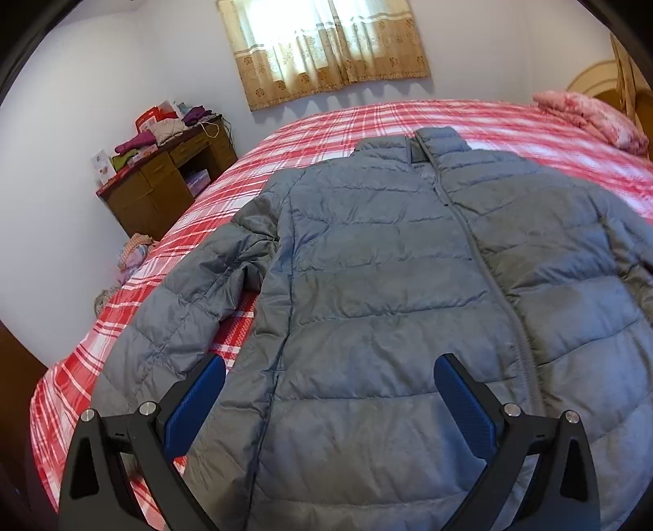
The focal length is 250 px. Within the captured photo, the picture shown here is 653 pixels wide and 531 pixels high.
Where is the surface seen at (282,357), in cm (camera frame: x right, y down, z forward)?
(-3.0, 4.9, 15.6)

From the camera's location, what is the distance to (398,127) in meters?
0.540

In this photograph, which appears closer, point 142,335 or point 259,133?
point 142,335

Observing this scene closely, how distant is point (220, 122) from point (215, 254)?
209.7 centimetres

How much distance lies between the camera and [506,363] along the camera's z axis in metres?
0.113

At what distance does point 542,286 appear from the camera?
132mm

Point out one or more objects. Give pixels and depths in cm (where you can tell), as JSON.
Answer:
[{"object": "curtained window", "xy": [331, 45]}, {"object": "brown wooden desk", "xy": [164, 184], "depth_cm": 124.0}, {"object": "zipper", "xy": [490, 285], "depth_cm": 15.1}, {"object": "grey quilted puffer jacket", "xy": [387, 285], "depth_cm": 17.4}]

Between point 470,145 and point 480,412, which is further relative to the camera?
point 470,145

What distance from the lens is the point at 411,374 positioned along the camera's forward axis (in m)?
0.128

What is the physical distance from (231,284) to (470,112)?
2.874ft

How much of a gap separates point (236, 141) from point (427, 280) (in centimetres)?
232.7

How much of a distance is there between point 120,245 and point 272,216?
1.814 metres

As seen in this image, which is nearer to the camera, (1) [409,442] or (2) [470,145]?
(1) [409,442]

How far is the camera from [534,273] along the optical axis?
0.139m

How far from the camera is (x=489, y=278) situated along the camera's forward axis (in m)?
0.156

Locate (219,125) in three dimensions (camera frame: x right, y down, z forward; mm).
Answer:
(-929, -1312, 1682)

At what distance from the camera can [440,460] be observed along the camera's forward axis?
91 mm

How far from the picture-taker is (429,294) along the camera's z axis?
0.160 meters
